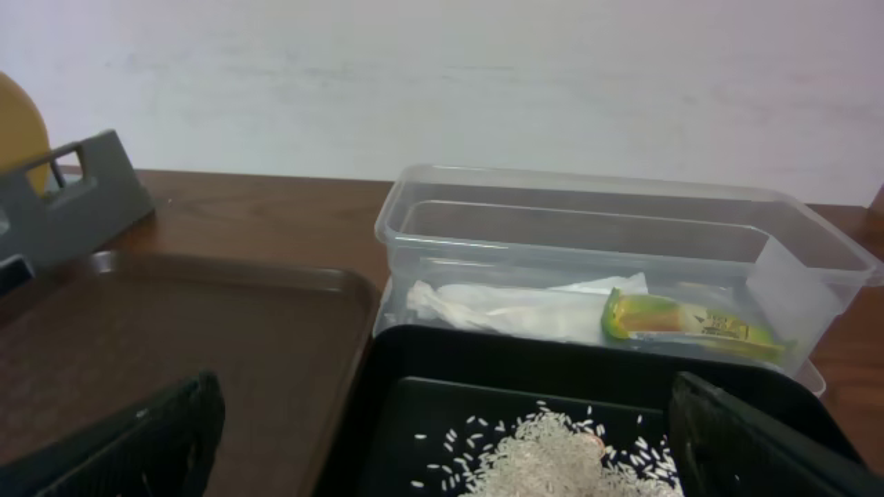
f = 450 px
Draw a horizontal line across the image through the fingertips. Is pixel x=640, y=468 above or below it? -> below
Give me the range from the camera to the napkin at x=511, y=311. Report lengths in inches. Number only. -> 13.9
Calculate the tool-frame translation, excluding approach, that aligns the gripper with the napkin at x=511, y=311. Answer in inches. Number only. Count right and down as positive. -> 2.2, 4.8
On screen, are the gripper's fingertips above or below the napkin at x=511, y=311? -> below
